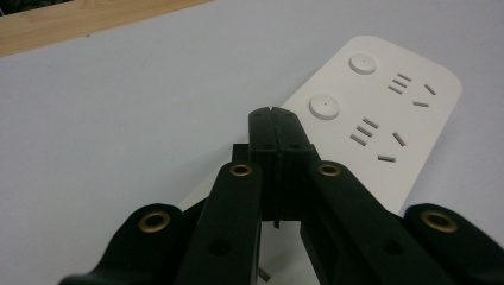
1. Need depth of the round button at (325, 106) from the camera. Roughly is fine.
0.13 m
